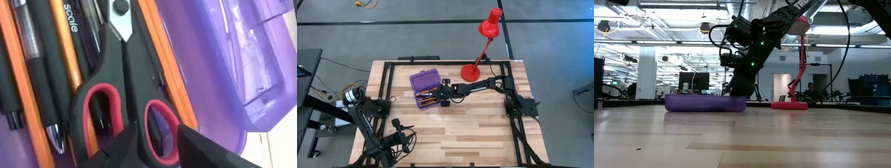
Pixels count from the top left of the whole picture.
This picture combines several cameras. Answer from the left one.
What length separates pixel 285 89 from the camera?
0.221 meters

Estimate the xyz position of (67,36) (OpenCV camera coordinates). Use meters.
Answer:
(-0.045, -0.026, 0.112)

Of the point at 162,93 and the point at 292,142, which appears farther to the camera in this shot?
the point at 292,142

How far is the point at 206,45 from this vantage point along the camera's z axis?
6.37 inches

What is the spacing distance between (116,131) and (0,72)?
0.064m

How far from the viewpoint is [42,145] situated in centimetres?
9.5

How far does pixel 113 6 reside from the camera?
5.07 inches

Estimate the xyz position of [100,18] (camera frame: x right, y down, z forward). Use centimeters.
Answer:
(-3.0, -4.0, 12.7)

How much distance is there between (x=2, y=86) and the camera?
0.310 ft

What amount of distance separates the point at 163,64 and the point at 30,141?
9.5 centimetres

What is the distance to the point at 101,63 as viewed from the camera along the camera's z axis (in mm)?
111

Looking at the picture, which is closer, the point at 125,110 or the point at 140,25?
the point at 125,110

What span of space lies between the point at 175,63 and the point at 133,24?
0.042 meters

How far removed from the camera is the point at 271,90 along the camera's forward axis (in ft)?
0.710

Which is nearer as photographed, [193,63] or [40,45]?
[40,45]

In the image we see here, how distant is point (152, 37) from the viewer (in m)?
0.147

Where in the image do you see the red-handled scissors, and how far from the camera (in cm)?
(119, 64), 11.7 cm

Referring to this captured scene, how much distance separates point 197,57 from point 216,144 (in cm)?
9.6
